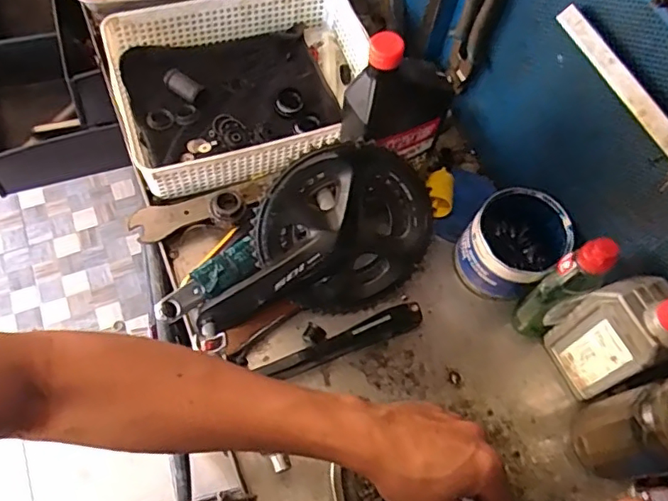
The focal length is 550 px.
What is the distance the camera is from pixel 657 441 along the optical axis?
457 mm

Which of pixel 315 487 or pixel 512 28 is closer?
pixel 315 487

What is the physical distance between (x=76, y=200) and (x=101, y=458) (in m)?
0.756

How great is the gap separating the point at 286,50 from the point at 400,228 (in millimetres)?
355

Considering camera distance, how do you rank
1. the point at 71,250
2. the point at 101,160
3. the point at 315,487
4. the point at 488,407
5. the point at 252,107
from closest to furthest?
the point at 315,487, the point at 488,407, the point at 252,107, the point at 101,160, the point at 71,250

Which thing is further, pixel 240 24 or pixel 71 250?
pixel 71 250

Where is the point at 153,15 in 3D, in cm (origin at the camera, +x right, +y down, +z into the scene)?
(-23.5, -30.6, 70.9)

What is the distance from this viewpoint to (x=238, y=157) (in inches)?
25.33

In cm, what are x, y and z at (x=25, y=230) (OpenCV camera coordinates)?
(-89.9, -5.7, 157.3)

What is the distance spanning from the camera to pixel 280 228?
0.575 metres

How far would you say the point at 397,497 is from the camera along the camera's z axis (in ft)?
1.253

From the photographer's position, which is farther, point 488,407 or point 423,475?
point 488,407

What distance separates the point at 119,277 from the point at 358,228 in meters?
1.156

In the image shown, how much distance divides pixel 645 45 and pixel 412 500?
0.410m

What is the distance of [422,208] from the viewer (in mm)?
599

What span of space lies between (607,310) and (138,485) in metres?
1.172

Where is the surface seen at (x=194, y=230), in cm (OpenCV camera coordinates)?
(-17.3, -2.5, 67.9)

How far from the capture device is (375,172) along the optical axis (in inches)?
22.64

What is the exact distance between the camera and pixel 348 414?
0.394m

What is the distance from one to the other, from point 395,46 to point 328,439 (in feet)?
1.076

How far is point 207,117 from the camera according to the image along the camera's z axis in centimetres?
72.0

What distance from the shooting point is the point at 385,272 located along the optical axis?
0.623m

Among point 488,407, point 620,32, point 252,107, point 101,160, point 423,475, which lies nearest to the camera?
point 423,475
